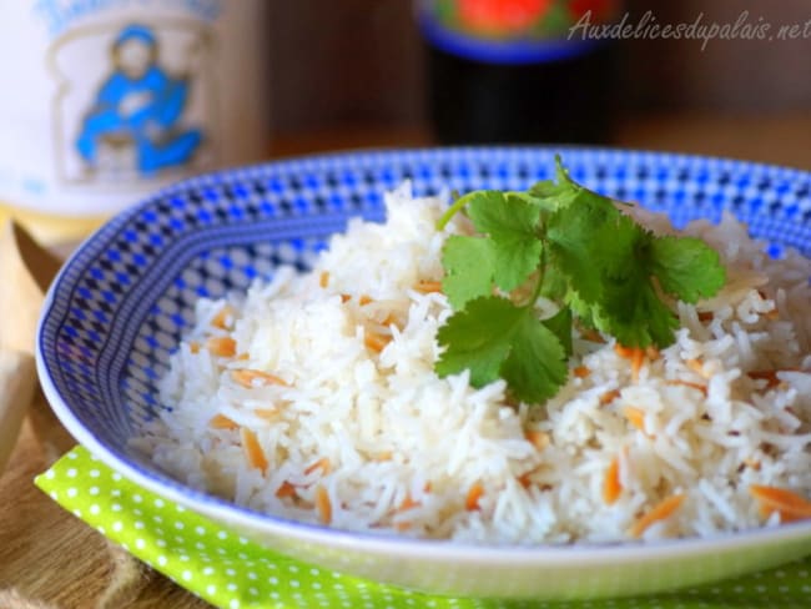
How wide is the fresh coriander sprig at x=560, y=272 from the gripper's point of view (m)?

~0.065 m

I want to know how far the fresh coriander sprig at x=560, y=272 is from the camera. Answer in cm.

~48.7 cm

